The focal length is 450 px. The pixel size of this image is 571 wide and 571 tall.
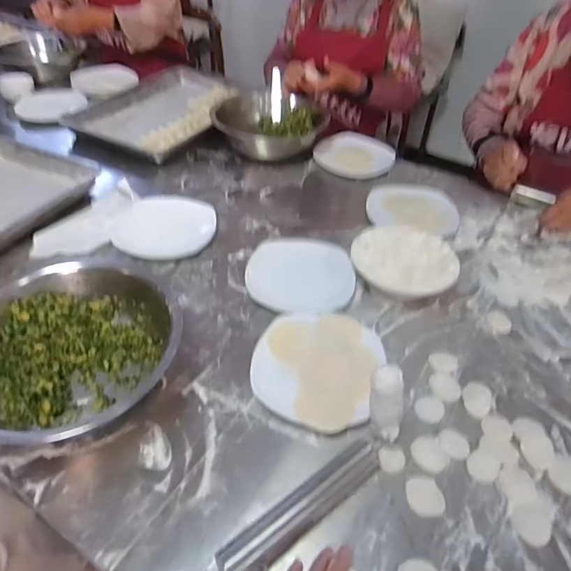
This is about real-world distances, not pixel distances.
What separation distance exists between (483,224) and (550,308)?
258mm

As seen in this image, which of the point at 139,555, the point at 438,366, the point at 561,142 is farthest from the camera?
the point at 561,142

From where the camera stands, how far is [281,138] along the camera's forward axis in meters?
1.100

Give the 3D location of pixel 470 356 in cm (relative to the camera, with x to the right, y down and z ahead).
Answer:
(27.8, 10.7, 67.2)

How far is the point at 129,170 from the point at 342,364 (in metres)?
0.733

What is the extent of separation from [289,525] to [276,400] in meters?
0.166

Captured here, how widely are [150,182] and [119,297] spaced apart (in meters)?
0.420

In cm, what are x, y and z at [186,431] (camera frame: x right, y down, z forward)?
(-12.6, 18.5, 56.5)

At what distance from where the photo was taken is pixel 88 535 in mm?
476

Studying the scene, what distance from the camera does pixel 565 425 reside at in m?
0.592

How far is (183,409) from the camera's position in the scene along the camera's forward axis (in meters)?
0.588

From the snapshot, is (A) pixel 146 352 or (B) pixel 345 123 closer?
(A) pixel 146 352

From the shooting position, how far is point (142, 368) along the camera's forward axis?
627 millimetres

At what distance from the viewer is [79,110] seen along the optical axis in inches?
49.80

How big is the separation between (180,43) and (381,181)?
1.122 m

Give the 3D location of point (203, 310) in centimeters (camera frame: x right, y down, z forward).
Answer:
(-13.2, 4.1, 71.8)

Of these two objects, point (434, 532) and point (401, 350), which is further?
point (401, 350)

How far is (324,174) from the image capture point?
107.3 centimetres

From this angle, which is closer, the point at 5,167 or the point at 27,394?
the point at 27,394

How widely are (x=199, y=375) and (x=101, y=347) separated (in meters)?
0.149

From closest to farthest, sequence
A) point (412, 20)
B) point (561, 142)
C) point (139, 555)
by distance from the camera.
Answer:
point (139, 555) < point (561, 142) < point (412, 20)

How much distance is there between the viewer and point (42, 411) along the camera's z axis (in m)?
0.560

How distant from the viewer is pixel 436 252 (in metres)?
0.776
